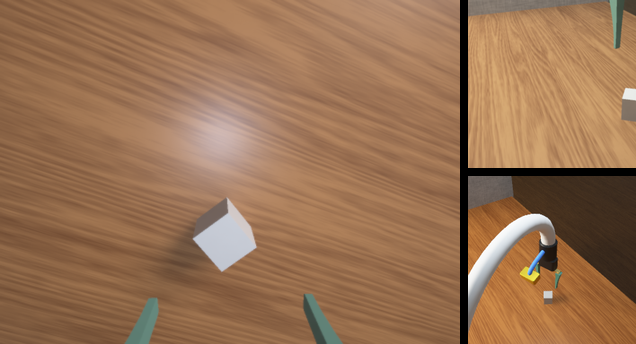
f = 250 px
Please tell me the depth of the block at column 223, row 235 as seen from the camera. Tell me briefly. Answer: 0.189 m or so.
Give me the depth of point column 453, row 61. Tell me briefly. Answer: Close to 0.203 m.
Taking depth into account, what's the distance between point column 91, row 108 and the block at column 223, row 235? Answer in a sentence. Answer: It's about 0.143 m.
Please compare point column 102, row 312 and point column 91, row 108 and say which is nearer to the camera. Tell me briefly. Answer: Point column 91, row 108, it seems.
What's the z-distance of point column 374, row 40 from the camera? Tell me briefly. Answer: 0.198 m or so.
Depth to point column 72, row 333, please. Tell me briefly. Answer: Estimated at 0.245 m.
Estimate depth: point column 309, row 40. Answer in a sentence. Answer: It's 0.196 m away.
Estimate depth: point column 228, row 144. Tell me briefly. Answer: Estimated at 0.211 m.
